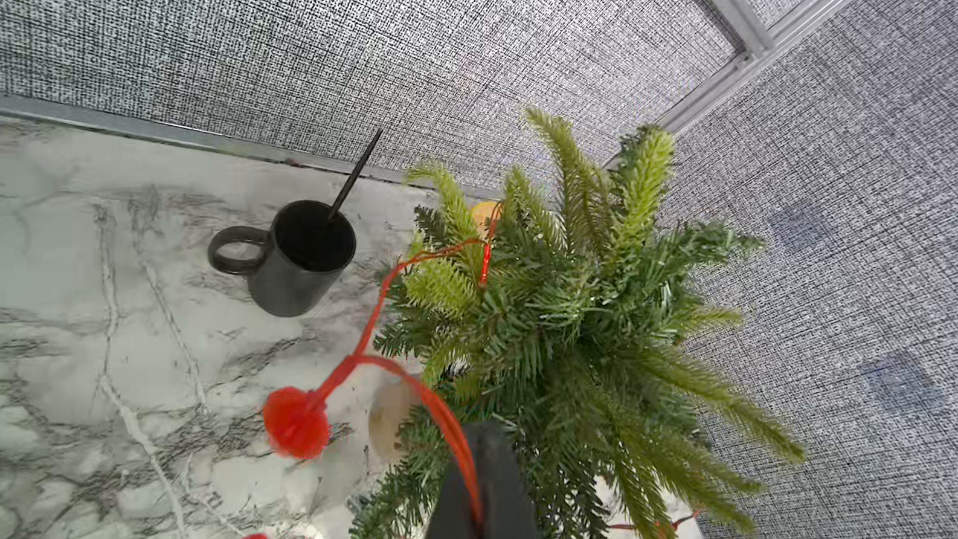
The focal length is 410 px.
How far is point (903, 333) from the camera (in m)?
0.564
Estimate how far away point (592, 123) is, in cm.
76.0
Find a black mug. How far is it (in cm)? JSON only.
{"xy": [307, 246], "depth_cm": 44.3}
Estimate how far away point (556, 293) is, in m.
0.226
